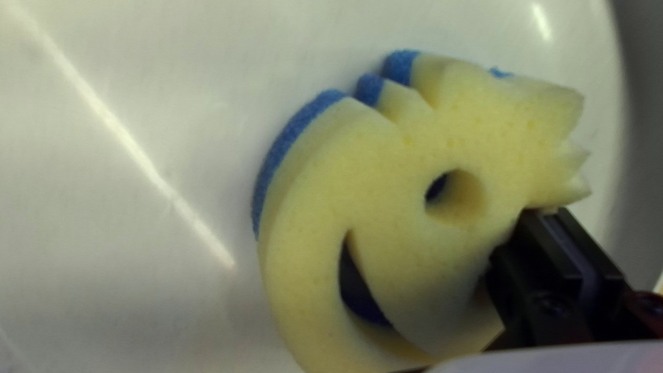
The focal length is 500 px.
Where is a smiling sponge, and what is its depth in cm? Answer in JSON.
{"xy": [309, 255], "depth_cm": 13.5}
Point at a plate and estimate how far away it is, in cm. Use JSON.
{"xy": [94, 293], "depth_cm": 16.0}
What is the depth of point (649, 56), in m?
0.162
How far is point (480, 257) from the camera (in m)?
0.142
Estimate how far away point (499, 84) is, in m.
0.127
